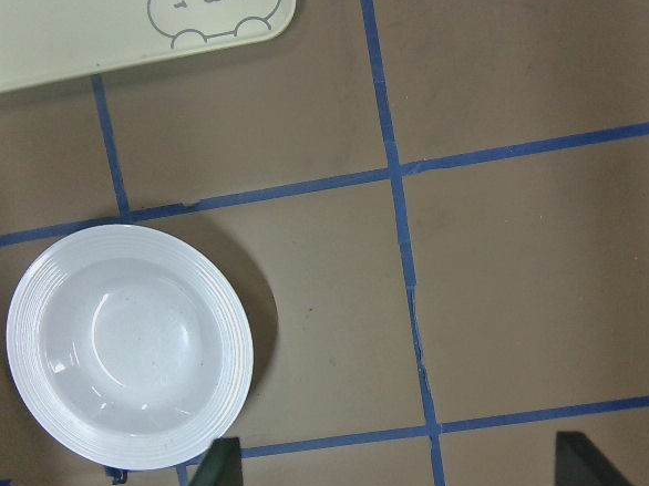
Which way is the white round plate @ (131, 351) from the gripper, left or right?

Left.

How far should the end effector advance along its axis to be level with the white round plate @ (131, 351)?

31.4 centimeters.

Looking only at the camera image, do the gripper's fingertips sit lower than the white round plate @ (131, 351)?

Yes.

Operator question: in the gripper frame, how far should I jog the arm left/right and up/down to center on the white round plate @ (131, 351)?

22.3 centimeters to the left, 5.6 centimeters down.

